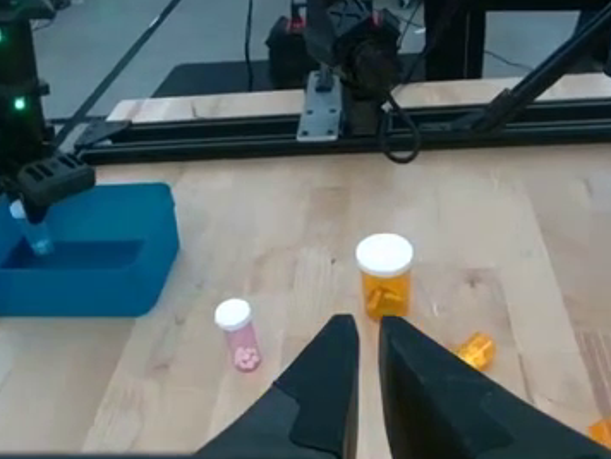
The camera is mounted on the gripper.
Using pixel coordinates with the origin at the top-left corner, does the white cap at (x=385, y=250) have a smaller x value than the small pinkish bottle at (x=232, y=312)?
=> No
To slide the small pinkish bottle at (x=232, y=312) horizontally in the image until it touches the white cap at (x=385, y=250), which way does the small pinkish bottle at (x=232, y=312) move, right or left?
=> Right
